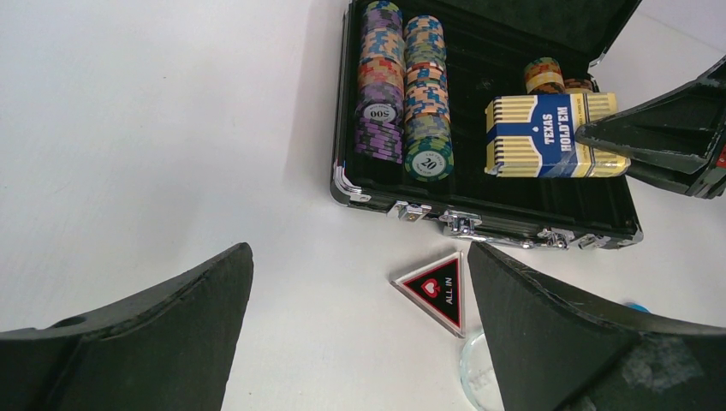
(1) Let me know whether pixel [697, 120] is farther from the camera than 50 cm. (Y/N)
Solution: N
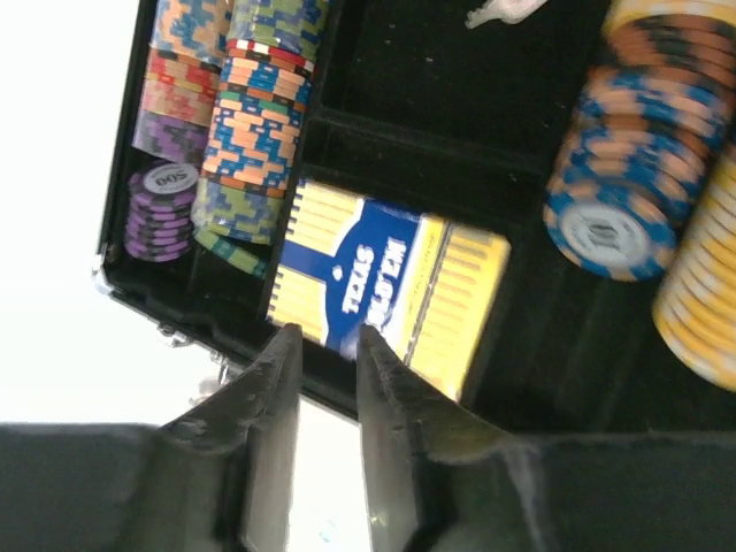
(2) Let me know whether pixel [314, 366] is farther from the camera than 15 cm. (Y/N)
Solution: Y
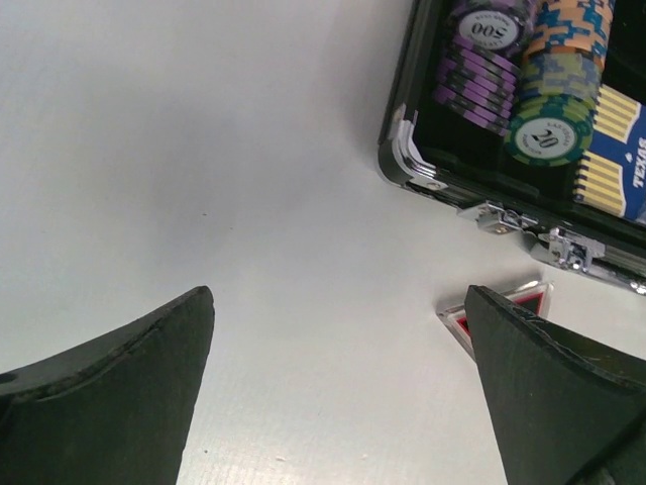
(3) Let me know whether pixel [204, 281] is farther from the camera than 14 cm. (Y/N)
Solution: Y
